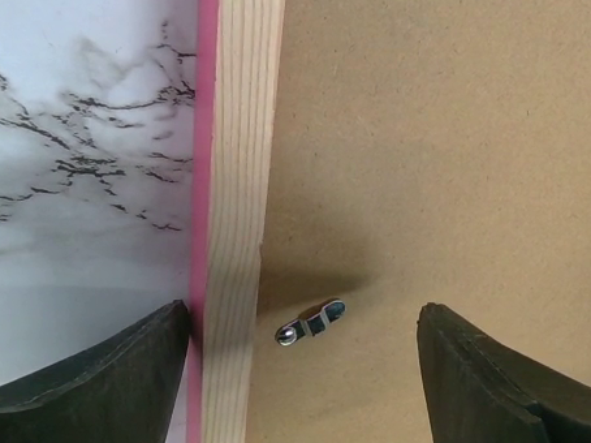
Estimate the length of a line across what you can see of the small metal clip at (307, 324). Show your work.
True span ≈ 2.5 cm
Edge pixels: (276, 340), (345, 306)
Apparent span = √((345 - 276)² + (340 - 306)²) = 77 px
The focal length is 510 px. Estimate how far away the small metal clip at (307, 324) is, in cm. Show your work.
Depth = focal length · true span / apparent span = 510 · 2.5 / 77 = 16.6 cm
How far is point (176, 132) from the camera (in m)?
0.13
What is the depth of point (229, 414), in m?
0.16
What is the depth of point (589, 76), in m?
0.17
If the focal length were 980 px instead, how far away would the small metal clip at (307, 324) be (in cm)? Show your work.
Depth = focal length · true span / apparent span = 980 · 2.5 / 77 = 31.8 cm
